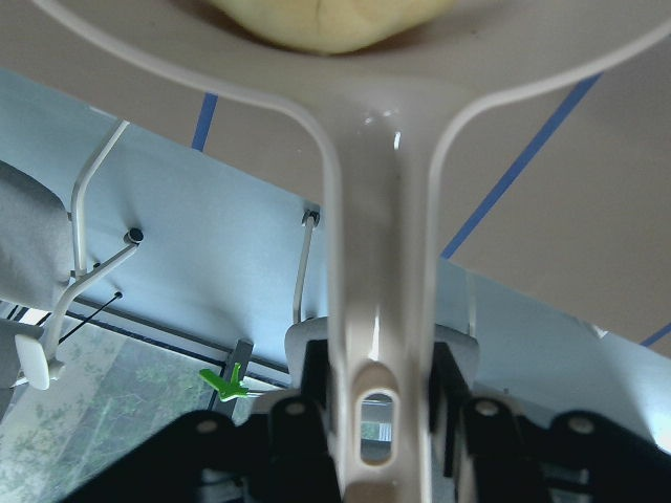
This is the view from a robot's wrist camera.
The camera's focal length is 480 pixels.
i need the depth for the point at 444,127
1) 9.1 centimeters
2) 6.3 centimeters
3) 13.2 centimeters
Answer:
3
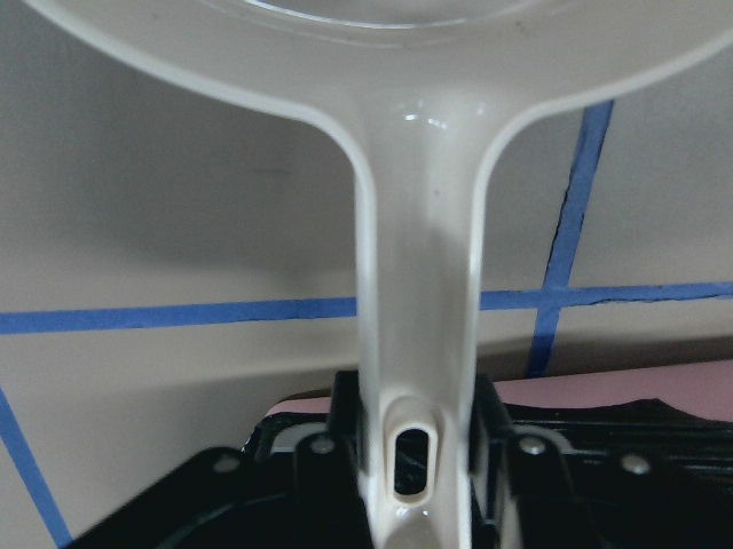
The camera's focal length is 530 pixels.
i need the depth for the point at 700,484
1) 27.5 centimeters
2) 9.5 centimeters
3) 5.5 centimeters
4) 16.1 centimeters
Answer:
2
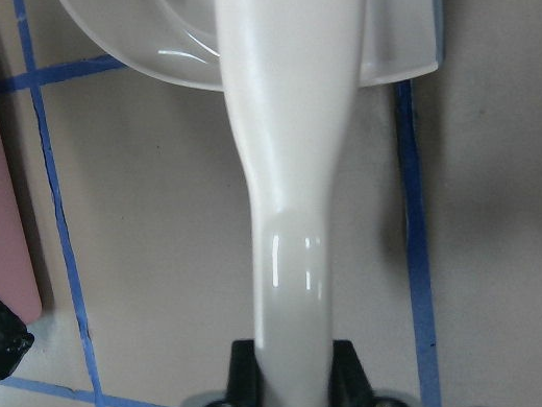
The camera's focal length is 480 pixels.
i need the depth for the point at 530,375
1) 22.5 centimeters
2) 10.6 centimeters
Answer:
1
